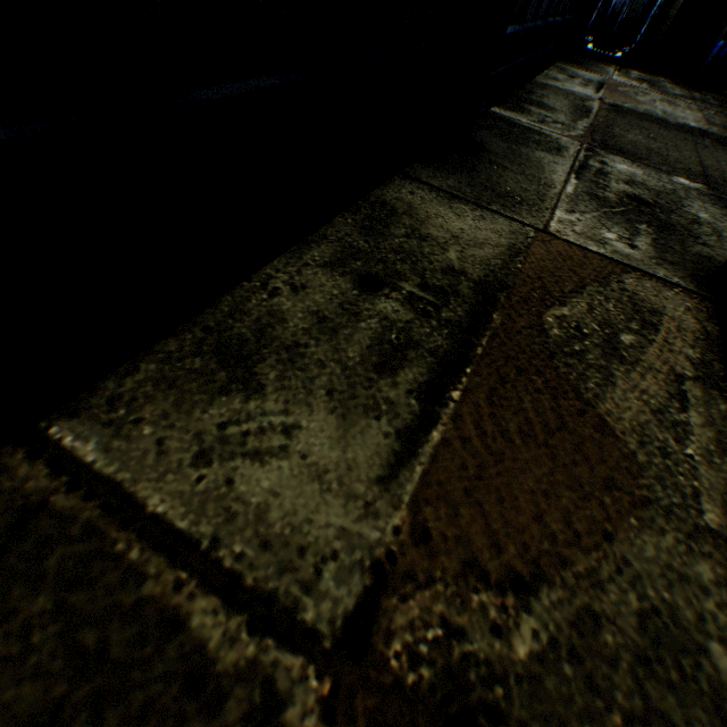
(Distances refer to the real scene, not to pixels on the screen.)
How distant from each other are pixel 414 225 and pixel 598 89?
37.7ft

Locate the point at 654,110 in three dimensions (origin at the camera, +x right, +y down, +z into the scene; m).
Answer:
(7.98, -6.92, 9.95)

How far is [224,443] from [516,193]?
467 centimetres

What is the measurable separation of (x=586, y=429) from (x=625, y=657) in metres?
1.20

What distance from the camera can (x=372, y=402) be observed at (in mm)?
2236

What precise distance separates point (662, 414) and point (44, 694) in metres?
3.57

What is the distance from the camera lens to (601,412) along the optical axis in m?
2.50

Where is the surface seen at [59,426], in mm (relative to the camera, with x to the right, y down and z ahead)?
(-1530, 317, 1830)

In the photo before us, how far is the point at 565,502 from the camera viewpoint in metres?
2.02

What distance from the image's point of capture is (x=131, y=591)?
1459mm

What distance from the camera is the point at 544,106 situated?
26.6 feet

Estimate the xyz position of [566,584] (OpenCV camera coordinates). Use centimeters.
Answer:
(98, 106, 175)

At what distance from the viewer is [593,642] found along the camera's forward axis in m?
1.61

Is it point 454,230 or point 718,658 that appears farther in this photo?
point 454,230

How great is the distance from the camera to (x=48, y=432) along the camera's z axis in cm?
180

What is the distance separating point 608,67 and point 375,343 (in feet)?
61.3

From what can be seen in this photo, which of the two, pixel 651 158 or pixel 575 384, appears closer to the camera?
pixel 575 384

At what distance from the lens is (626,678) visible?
155 cm

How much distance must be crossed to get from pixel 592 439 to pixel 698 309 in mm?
2442

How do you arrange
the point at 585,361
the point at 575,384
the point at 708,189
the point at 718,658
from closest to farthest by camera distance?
1. the point at 718,658
2. the point at 575,384
3. the point at 585,361
4. the point at 708,189

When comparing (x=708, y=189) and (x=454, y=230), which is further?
(x=708, y=189)

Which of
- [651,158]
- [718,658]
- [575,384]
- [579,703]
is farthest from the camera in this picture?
[651,158]

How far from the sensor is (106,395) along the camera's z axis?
6.48 ft
